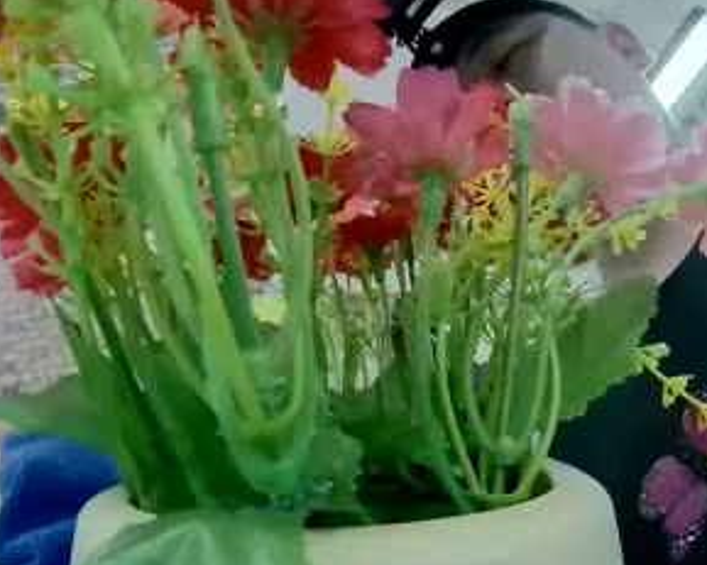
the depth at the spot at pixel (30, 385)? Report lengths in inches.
The spot at pixel (30, 385) sits about 55.9 in away.
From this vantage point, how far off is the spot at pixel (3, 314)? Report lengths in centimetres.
The depth is 163.9 cm.
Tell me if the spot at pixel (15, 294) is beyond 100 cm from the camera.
yes
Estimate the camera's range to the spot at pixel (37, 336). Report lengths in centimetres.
Somewhere near 159.7 cm.
